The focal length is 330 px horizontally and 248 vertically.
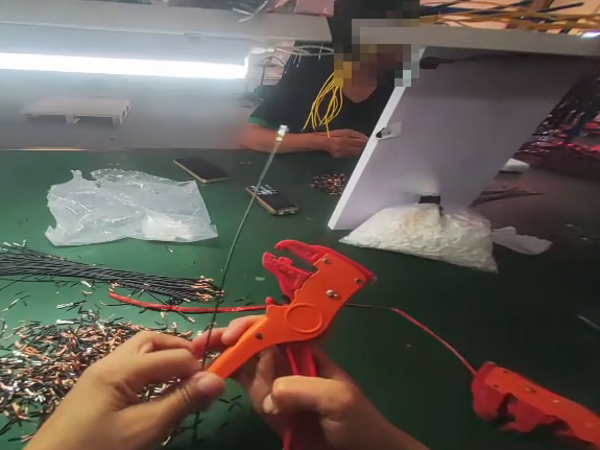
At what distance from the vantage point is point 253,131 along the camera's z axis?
95.8 centimetres

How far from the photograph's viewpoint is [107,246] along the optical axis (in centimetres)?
43.0

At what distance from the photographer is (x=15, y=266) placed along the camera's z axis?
334 mm

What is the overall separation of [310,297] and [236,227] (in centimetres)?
33.4

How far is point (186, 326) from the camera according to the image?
1.116 ft

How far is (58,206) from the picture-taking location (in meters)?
0.423

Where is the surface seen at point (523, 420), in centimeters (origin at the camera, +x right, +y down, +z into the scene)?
(17.1, 21.1, 34.4)

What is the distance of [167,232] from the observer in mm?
455

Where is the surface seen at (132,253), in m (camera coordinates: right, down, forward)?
(-0.234, 0.055, 0.428)

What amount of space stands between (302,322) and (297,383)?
45mm

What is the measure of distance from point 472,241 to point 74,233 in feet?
1.826

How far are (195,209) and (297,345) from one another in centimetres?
39.9

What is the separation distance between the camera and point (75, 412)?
0.444ft

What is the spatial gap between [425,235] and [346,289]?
12.76 inches

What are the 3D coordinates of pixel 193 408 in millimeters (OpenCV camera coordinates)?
(-55, 128, 168)

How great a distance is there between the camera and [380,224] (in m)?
0.559

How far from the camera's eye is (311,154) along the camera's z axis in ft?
3.204
